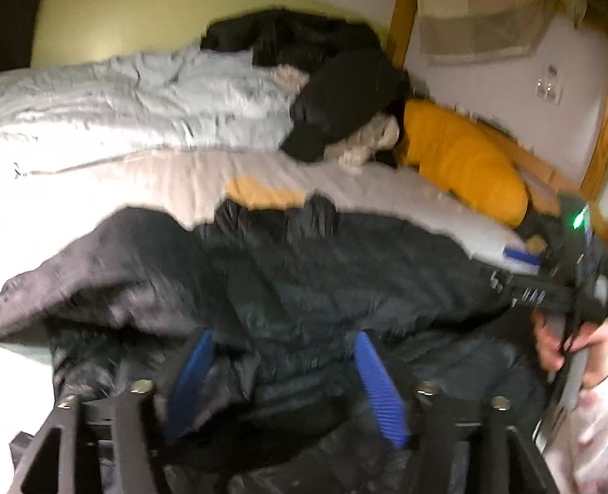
Could you estimate how far the surface at x=501, y=246 is from the camera (cm)?
54.8 cm
Does the surface at x=168, y=289 lie farther from the camera than the surface at x=137, y=228? True or false?
False
I wonder if the surface at x=212, y=122 is further away from the camera than the surface at x=312, y=227. True or false?
True
Quick one: depth of the surface at x=480, y=128 (cm)?
75.4 cm
Range to the surface at x=85, y=389 (cm)?
12.6 cm
how far is it the surface at x=480, y=128 to the surface at x=168, y=289
(in cm)
103.0 cm
